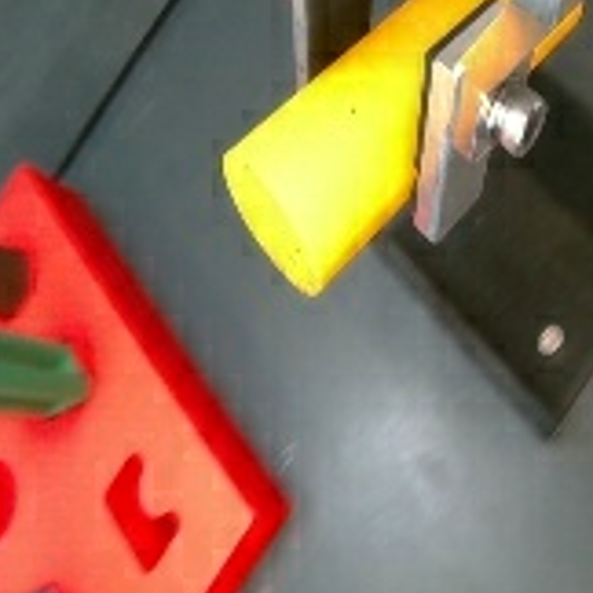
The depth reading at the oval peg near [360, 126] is 13.7 cm.
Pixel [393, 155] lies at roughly 13.9 cm from the camera.
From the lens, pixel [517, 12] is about 10.7 cm away.
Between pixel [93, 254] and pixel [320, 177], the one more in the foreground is pixel [320, 177].
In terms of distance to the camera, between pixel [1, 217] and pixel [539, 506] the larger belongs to pixel [1, 217].
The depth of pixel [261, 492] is 31.0 cm.
